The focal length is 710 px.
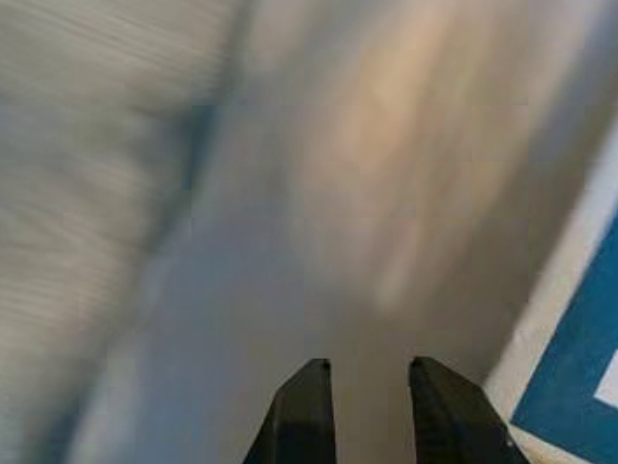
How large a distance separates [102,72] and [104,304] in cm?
15.9

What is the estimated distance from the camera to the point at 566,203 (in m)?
0.118

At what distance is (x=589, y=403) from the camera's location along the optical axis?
95mm

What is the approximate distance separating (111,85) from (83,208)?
89 mm

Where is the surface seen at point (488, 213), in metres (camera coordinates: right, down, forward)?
(0.032, -0.003, 0.127)

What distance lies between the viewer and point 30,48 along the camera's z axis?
1.561ft

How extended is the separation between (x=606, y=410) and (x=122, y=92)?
44.9 centimetres

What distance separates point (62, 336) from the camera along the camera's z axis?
1.455 feet

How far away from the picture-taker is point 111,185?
0.476 metres

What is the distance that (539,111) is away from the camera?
0.405 ft

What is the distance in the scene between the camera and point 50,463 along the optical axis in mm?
424

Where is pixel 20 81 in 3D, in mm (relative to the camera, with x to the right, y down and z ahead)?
(-189, -97, 469)

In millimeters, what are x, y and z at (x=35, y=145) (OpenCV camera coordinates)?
(-178, -56, 463)

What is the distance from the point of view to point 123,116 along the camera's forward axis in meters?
0.490

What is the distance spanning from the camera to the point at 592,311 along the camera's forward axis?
99 millimetres

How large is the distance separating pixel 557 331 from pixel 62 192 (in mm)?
415
